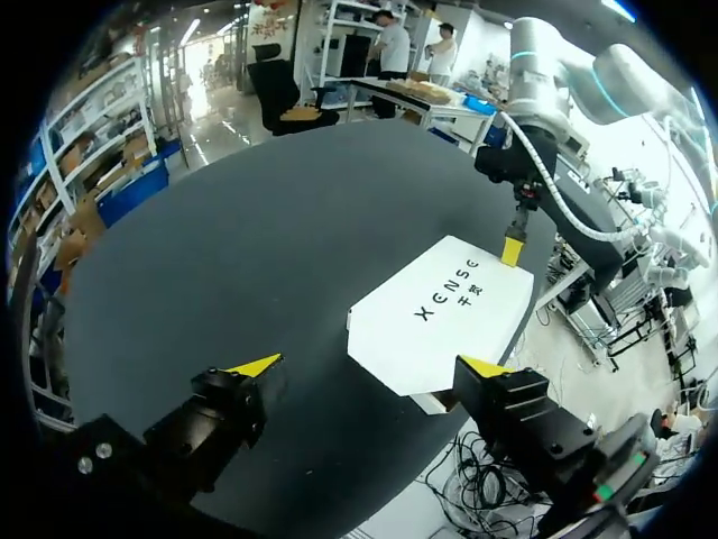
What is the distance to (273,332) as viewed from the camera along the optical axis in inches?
10.01

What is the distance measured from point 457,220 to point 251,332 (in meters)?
0.396

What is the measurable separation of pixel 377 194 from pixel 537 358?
53.75 inches

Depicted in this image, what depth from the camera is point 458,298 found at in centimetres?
23.5

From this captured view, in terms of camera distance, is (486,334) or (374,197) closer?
(486,334)

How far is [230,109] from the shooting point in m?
2.631

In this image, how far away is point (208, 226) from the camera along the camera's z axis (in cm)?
32.6

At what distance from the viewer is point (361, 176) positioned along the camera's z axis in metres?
0.456

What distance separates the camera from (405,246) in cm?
36.4

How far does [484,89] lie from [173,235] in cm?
467.2

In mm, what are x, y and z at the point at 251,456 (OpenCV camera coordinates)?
(-122, 186, 170)

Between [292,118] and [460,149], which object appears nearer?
[460,149]

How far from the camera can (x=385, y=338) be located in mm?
205

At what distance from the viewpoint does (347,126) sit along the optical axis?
618mm

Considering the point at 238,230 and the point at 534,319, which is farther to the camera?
the point at 534,319

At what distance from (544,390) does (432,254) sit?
0.251m

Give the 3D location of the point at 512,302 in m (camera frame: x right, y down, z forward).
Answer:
(0.154, 0.027, 0.221)

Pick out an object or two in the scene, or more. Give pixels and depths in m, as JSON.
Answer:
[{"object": "box", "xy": [443, 309], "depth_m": 0.226}]
